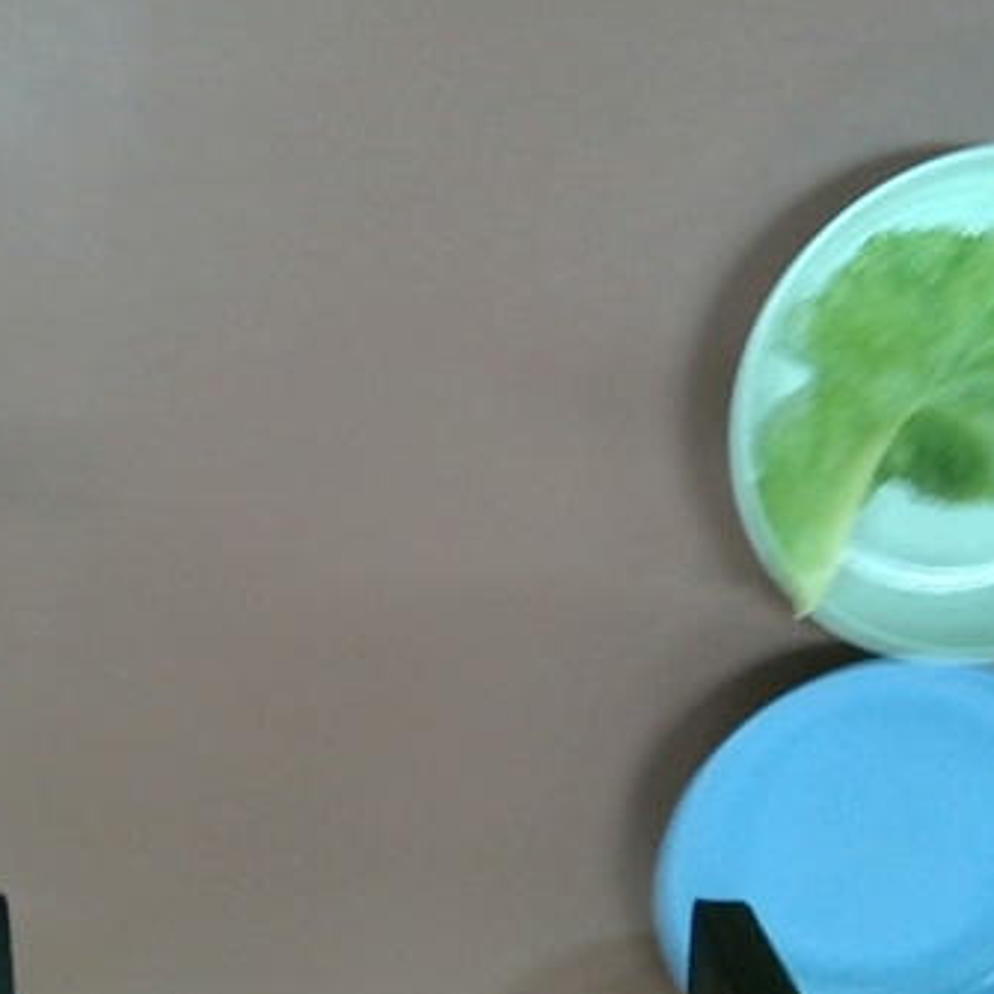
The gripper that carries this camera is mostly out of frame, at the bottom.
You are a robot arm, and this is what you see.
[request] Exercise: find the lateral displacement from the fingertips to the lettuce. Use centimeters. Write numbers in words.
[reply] Right: twenty-two centimetres
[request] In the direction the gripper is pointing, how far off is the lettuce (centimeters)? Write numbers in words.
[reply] Twenty-eight centimetres
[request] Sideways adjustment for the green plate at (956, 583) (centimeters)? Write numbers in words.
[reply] Right: twenty-three centimetres
